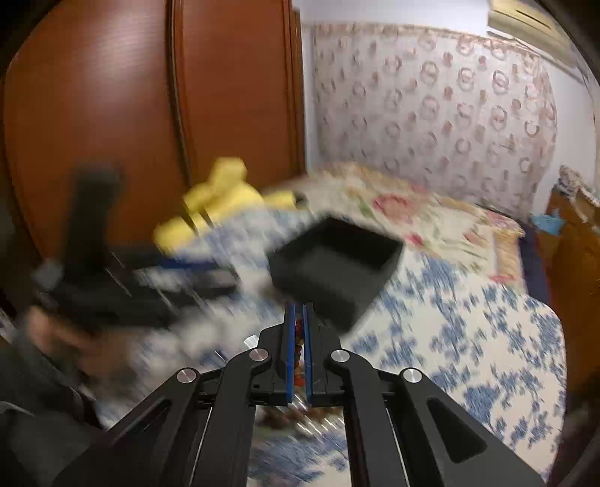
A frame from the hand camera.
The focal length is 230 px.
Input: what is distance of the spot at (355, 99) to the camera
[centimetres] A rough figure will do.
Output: approximately 174 cm
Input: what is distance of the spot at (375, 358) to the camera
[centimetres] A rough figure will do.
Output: approximately 21 cm
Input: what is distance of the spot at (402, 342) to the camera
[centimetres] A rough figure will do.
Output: approximately 22 cm
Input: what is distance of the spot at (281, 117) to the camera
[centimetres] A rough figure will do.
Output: approximately 114 cm
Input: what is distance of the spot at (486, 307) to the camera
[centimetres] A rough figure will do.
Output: approximately 24 cm
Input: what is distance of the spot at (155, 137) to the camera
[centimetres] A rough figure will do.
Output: approximately 67 cm
